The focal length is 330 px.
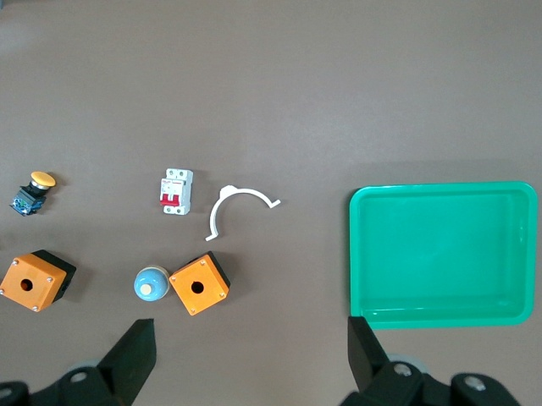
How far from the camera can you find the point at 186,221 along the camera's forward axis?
608 mm

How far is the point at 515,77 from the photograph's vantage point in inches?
22.65

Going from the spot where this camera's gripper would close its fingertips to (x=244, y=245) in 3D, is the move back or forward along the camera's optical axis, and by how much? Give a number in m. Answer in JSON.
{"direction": "forward", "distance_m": 0.448}

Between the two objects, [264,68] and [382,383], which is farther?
[264,68]

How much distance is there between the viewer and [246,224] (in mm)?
608

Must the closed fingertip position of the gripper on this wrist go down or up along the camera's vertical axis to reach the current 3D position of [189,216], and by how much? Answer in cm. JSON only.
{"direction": "up", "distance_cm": 3.6}

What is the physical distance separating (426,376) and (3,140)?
2.467ft

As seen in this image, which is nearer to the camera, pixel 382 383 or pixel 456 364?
pixel 382 383

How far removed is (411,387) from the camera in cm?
9.6

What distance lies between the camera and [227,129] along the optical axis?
59.0 cm

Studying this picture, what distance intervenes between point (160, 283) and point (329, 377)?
37.4 centimetres

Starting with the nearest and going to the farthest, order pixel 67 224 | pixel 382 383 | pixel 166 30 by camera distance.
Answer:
pixel 382 383
pixel 166 30
pixel 67 224

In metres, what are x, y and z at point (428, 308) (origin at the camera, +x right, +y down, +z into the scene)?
(0.295, 0.198, 0.619)

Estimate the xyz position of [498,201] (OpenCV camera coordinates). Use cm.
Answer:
(41.5, -0.5, 59.8)

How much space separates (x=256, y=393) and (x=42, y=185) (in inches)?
22.04

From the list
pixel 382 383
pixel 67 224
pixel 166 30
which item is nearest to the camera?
pixel 382 383

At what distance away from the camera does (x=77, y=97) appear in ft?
1.922

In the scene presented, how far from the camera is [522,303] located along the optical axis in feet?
1.970

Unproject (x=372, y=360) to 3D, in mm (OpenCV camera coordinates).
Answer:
(35, 55, 113)

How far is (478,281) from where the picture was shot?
615 mm

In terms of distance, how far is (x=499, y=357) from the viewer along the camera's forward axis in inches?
24.81

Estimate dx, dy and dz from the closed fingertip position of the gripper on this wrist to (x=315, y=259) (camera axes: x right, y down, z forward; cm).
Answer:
(9.0, 4.3, 44.9)

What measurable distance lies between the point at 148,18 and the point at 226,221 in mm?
384

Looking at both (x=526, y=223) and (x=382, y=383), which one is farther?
(x=526, y=223)

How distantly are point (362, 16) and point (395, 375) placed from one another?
614 mm

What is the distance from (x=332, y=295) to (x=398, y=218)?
19.0cm

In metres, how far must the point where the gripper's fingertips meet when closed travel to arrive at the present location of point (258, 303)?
0.478
